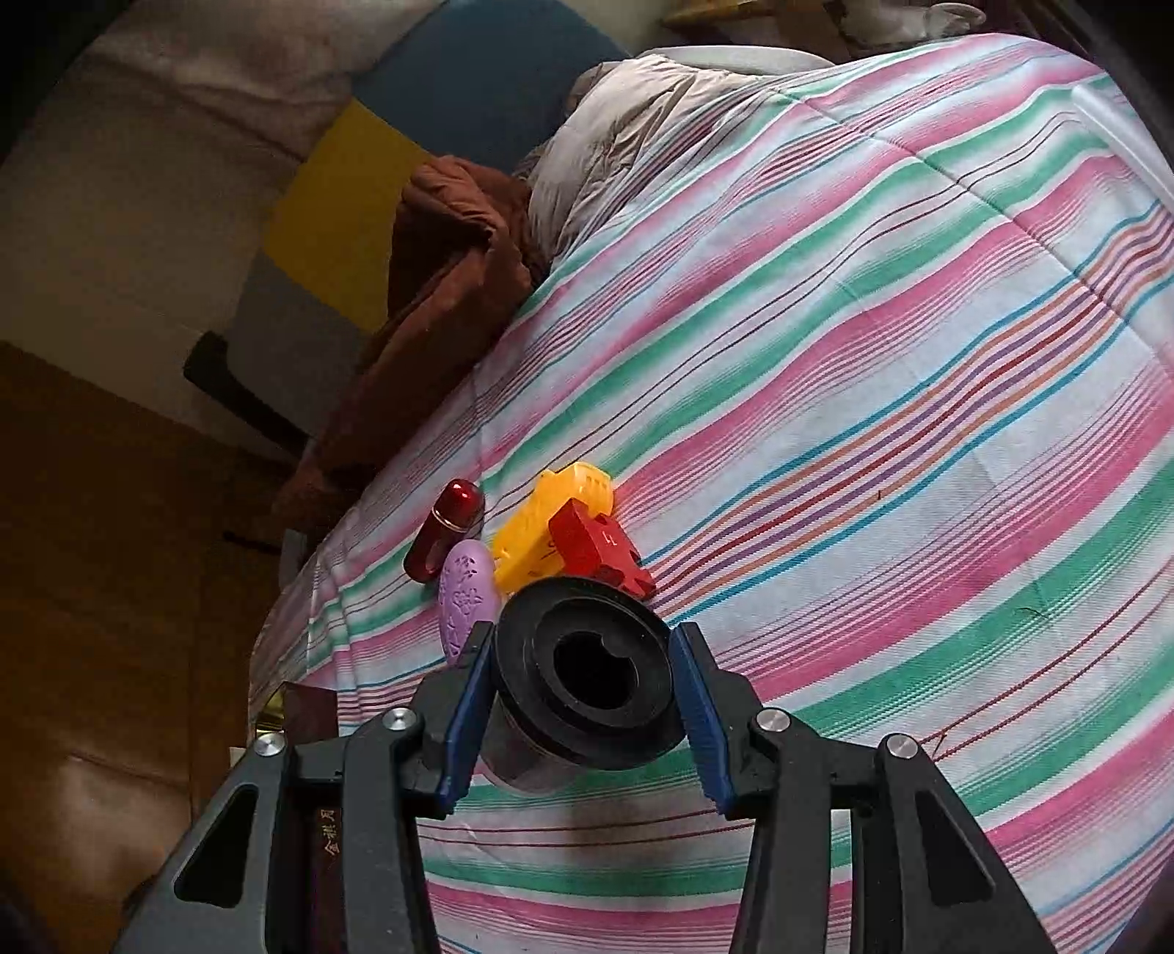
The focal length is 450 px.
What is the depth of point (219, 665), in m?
0.92
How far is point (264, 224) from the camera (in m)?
0.75
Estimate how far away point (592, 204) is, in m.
0.37
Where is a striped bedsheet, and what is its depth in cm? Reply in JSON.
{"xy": [858, 343], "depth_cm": 14.2}
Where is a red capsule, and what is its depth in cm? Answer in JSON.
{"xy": [454, 514], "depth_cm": 26.6}
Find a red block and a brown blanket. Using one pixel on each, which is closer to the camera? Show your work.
Red block: at (596, 548), depth ≈ 16.3 cm
Brown blanket: at (467, 263), depth ≈ 29.1 cm
Compare the depths: 16.3 < 29.1
Closer to the camera: red block
